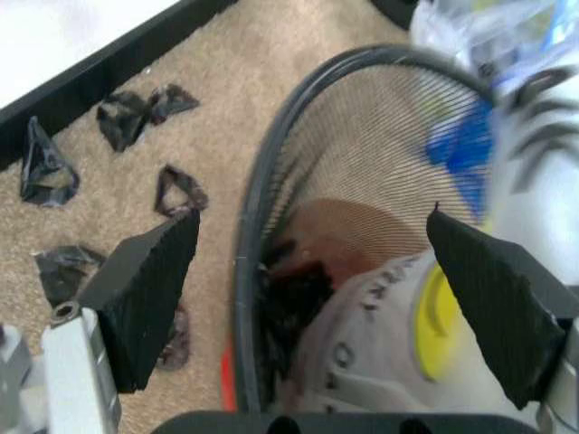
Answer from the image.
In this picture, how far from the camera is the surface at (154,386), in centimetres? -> It's 29.9 cm away.
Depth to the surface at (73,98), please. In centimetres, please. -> It's roughly 34.7 cm from the lens.
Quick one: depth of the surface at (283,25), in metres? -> Its depth is about 0.561 m.
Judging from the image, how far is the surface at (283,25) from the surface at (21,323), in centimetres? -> ~51.4 cm
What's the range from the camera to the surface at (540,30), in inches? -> Around 21.1 in.
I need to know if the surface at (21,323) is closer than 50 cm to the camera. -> Yes.
